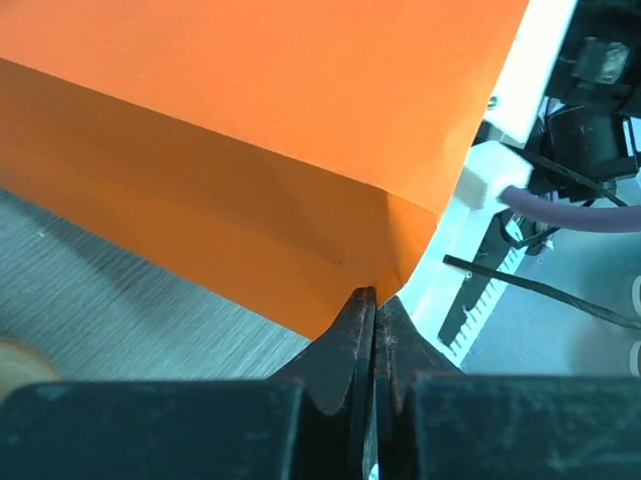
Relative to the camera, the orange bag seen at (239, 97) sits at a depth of 127mm.
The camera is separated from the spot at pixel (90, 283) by 314mm.
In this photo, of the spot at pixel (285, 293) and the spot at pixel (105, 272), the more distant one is the spot at pixel (105, 272).
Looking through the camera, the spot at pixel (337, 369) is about 84mm away.
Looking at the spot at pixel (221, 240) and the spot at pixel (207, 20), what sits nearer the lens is the spot at pixel (207, 20).
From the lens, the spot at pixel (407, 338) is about 100mm away.
